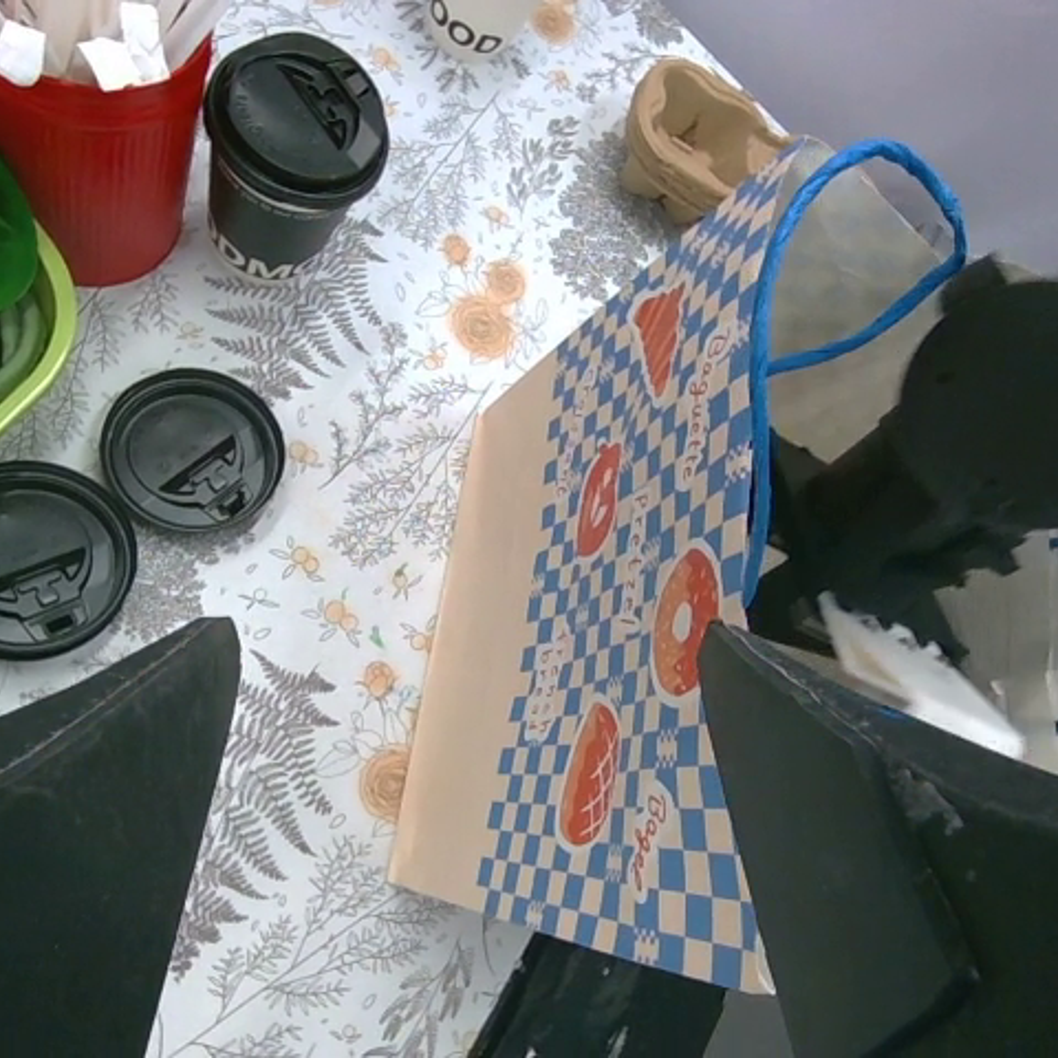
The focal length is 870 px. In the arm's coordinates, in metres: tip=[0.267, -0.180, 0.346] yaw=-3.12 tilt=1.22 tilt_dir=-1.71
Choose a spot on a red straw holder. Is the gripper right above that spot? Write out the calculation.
Red straw holder: pixel (100, 159)
Where the gripper would land: (214, 754)
Error right in the image: about -0.087 m
Error up in the image: about 0.241 m
Image right, in the arm's axes = (cos(yaw), sin(yaw)) = (cos(-3.12), sin(-3.12)) = (-1.000, -0.022)
Image up, in the arm's axes = (-sin(yaw), cos(yaw)) = (0.022, -1.000)
Move = error right * image right + error up * image up = -0.087 * (-1.000, -0.022) + 0.241 * (0.022, -1.000) = (0.092, -0.239) m
New position = tip + move = (0.267, -0.180) + (0.092, -0.239) = (0.359, -0.419) m
Length of the move = sqrt(0.092^2 + (-0.239)^2) = 0.256 m
Lined up (within 0.02 m)? 0.256 >= 0.02, so no
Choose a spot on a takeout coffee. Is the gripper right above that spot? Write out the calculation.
Takeout coffee: pixel (296, 111)
Where the gripper would land: (214, 754)
Error right in the image: about -0.007 m (as if seen from straight overhead; perspective puts the point's pixel right of the landing spot)
Error up in the image: about 0.291 m
Image right, in the arm's axes = (cos(yaw), sin(yaw)) = (cos(-3.12), sin(-3.12)) = (-1.000, -0.022)
Image up, in the arm's axes = (-sin(yaw), cos(yaw)) = (0.022, -1.000)
Move = error right * image right + error up * image up = -0.007 * (-1.000, -0.022) + 0.291 * (0.022, -1.000) = (0.013, -0.291) m
New position = tip + move = (0.267, -0.180) + (0.013, -0.291) = (0.280, -0.471) m
Length of the move = sqrt(0.013^2 + (-0.291)^2) = 0.291 m
Lined up (within 0.02 m)? 0.291 >= 0.02, so no
